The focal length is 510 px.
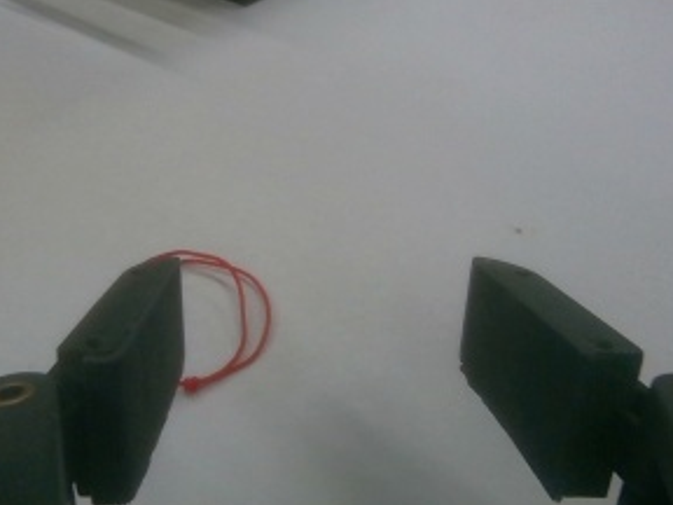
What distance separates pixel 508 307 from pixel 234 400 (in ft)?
0.291

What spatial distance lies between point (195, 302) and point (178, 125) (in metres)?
0.104

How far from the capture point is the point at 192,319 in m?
0.163

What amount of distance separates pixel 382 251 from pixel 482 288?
9.4cm

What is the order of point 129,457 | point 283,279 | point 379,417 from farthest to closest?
1. point 283,279
2. point 379,417
3. point 129,457

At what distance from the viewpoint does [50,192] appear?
19.7 centimetres

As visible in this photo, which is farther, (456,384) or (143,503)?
(456,384)

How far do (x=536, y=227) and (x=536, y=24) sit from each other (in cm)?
16.9

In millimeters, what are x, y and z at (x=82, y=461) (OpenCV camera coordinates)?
(-33, 28, 63)

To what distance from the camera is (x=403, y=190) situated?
0.211 metres

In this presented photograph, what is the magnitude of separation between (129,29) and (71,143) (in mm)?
112

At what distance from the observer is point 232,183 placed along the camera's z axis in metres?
0.207

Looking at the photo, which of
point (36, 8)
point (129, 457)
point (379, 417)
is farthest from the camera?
point (36, 8)

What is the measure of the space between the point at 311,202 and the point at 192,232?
0.048 m

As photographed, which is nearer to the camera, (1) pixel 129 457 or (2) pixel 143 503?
(1) pixel 129 457

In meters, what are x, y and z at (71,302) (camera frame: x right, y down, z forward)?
(-0.090, 0.017, 0.163)

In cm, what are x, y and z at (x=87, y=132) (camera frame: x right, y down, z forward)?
(-11.6, -5.6, 22.5)

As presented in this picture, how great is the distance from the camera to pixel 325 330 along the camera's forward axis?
164mm

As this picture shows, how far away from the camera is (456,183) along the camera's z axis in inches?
8.49

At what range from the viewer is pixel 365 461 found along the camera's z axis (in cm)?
13.8

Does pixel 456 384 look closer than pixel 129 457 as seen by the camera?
No

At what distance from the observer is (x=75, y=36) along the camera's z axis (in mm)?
284

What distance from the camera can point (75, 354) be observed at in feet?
0.206
